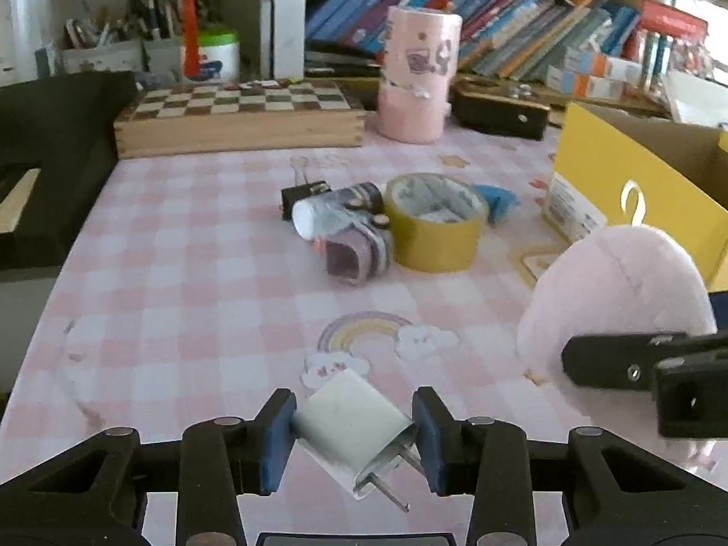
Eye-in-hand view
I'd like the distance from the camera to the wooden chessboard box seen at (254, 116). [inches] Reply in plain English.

From where the picture was taken, the wooden chessboard box seen at (254, 116) is about 20.6 inches away.

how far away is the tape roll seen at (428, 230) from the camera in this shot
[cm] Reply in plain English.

The distance between the lens and the tape roll seen at (428, 230) is 35.7 centimetres.

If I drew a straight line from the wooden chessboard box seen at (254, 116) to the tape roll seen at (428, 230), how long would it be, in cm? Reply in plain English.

The distance separating the wooden chessboard box seen at (254, 116) and the tape roll seen at (428, 230) is roughly 27.5 centimetres.

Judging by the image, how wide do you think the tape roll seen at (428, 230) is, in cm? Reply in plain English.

The estimated width of the tape roll seen at (428, 230) is 7.3 centimetres.

